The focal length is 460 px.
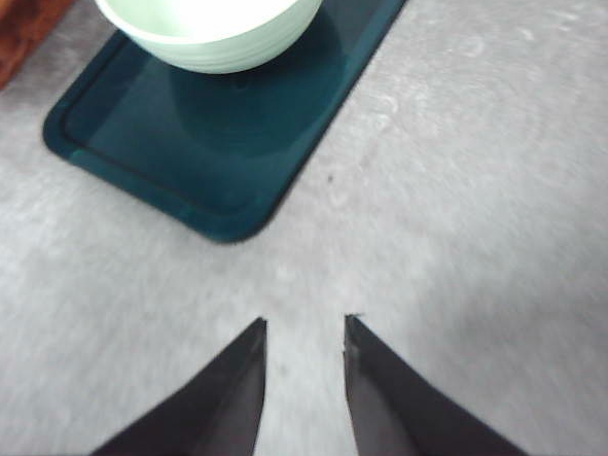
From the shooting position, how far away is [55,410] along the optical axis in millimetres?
238

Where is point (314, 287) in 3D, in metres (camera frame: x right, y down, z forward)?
(0.005, 0.031, 0.240)

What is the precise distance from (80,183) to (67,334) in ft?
0.294

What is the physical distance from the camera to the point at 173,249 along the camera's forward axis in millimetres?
259

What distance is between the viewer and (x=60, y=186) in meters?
0.284

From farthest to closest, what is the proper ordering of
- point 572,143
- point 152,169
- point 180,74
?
point 180,74 > point 152,169 > point 572,143

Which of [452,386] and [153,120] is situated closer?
[452,386]

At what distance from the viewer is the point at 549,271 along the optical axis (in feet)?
0.744

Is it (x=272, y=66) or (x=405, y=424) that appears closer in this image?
(x=405, y=424)

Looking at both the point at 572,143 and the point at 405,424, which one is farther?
the point at 572,143

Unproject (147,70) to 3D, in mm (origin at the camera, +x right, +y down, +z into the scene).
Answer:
(-101, -102, 301)

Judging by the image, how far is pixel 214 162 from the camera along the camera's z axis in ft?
0.884

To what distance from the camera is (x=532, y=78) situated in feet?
0.862

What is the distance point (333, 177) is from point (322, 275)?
0.185 feet

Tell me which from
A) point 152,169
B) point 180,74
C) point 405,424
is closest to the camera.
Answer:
point 405,424

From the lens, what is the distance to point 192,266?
25.4 centimetres

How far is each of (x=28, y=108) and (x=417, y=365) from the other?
290mm

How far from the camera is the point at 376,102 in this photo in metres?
0.272

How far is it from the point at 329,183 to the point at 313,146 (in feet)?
0.081

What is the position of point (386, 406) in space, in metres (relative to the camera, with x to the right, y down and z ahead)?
(0.014, 0.031, 0.081)

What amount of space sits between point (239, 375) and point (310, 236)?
0.528ft

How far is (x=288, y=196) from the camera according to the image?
0.260m

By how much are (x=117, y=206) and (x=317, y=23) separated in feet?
0.549
